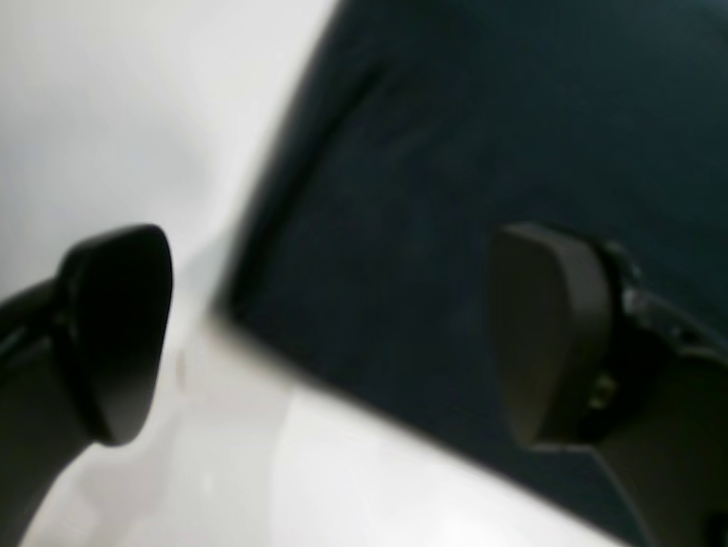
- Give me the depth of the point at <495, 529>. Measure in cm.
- Approx. 19.9 cm
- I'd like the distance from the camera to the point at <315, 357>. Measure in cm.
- Approx. 19.1 cm
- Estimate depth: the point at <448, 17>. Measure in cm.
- Approx. 25.0 cm
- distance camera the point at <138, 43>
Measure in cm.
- Approx. 19.9 cm
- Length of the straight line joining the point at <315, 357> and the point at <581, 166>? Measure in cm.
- Approx. 16.2 cm
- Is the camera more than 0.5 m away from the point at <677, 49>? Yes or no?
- No
